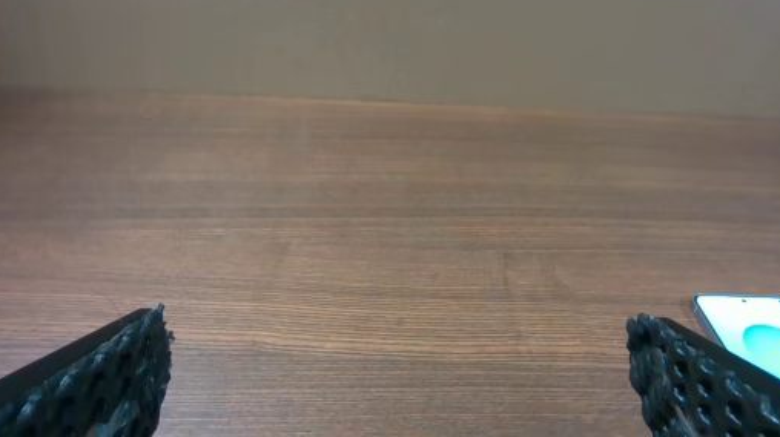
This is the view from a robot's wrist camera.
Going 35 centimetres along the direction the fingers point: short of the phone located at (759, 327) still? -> No
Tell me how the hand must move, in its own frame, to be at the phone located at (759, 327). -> 22.8 centimetres right, 16.6 centimetres down and 17.2 centimetres forward
